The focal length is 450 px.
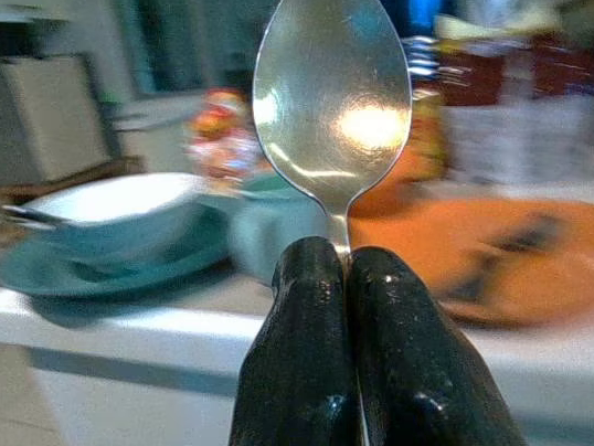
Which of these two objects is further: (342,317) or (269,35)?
(269,35)

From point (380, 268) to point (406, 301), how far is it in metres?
0.012

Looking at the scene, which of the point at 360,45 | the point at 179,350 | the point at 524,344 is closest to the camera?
the point at 360,45

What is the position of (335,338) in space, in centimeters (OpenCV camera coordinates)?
(0.6, 1.7, 6.5)

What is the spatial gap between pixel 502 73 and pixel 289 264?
0.502 metres

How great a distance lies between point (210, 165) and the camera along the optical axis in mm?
662

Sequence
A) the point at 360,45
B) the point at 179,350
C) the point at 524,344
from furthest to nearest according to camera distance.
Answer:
1. the point at 179,350
2. the point at 524,344
3. the point at 360,45

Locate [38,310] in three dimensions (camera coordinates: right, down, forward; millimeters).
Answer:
(-204, 70, 355)

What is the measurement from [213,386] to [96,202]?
0.227 meters

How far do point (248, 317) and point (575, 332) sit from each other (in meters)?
0.202

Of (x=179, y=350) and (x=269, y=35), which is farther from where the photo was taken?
(x=179, y=350)

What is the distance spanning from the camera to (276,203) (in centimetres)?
30.8

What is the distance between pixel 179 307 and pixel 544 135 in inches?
16.85

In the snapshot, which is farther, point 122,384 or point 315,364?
point 122,384

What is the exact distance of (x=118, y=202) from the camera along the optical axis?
451 mm

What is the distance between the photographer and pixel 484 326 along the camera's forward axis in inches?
10.42

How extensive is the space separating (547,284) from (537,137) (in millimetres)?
262

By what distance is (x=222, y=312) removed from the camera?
0.321 metres

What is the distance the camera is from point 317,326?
66mm

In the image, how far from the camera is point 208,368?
0.317 meters

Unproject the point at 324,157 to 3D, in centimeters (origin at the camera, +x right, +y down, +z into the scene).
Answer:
(0.7, -1.8, 12.3)

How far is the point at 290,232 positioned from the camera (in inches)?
12.24

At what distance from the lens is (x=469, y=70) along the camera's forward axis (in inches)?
20.26
